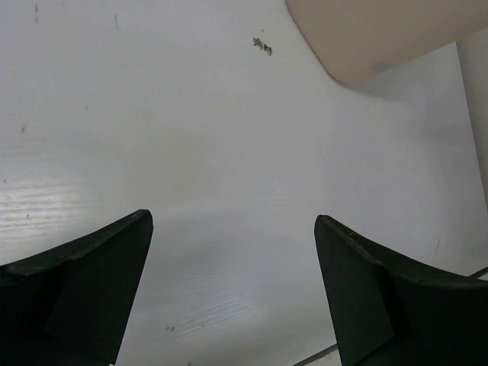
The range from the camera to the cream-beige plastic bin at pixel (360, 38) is 36.5 cm.
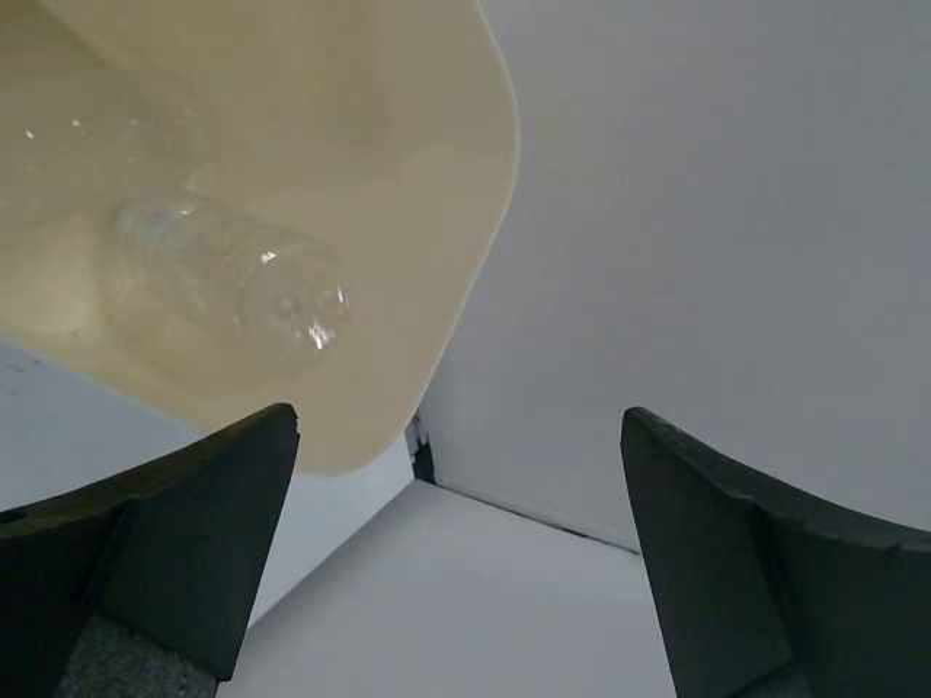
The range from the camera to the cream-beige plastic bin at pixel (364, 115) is 30.3 cm.
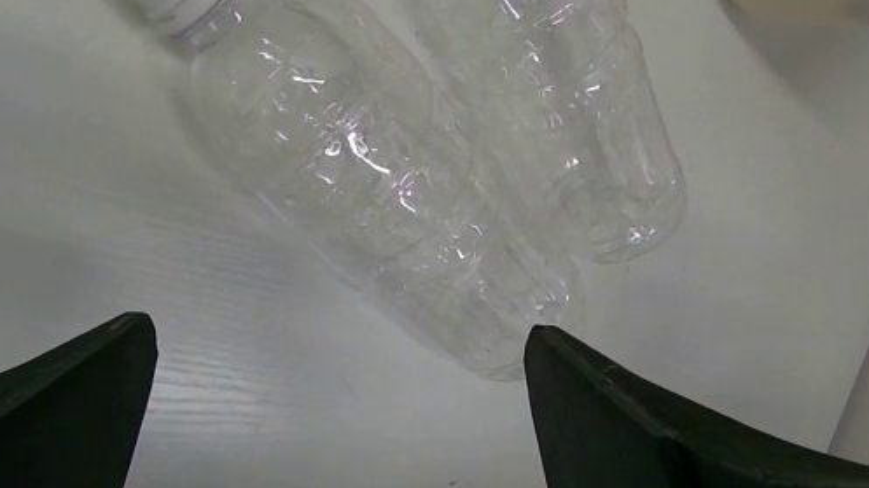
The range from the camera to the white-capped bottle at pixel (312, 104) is 24.4 cm.
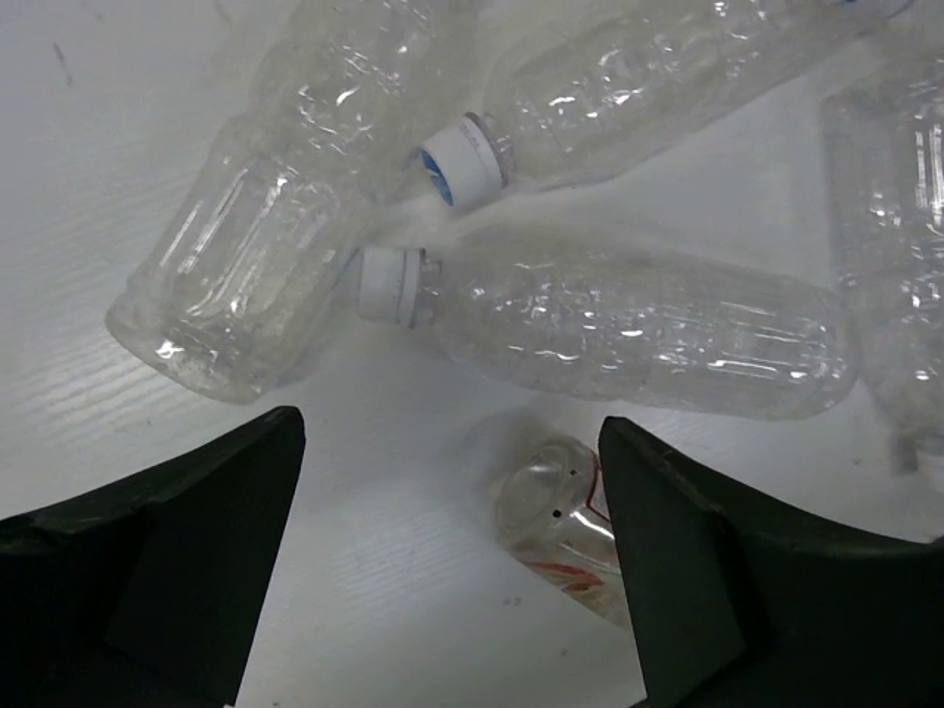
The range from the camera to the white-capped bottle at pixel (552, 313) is 27.1 cm.
